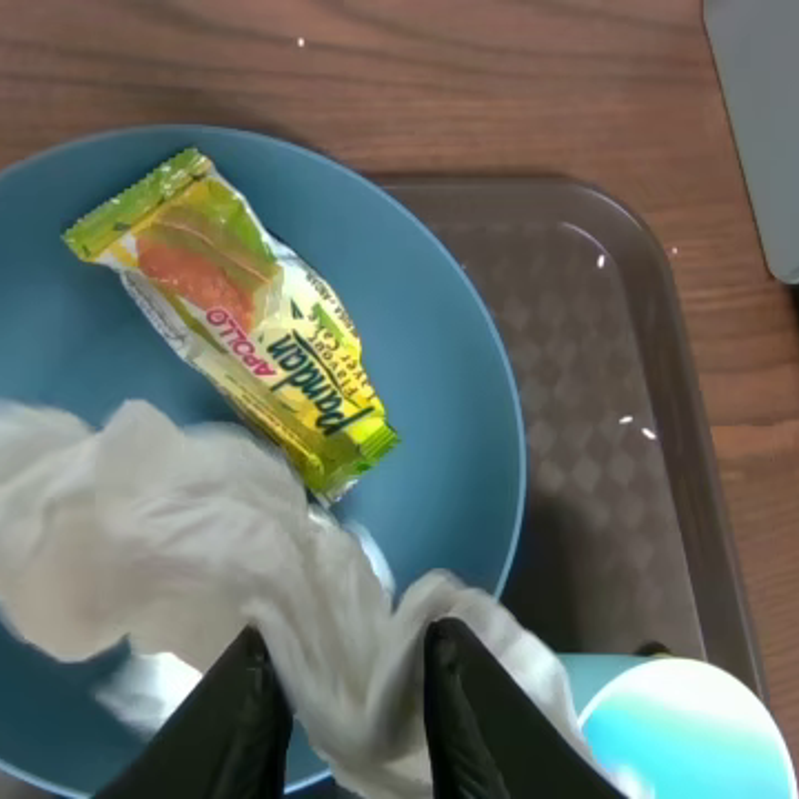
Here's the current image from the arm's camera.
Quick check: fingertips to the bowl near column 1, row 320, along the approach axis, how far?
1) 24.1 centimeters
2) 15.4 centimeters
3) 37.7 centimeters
2
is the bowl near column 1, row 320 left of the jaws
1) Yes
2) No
1
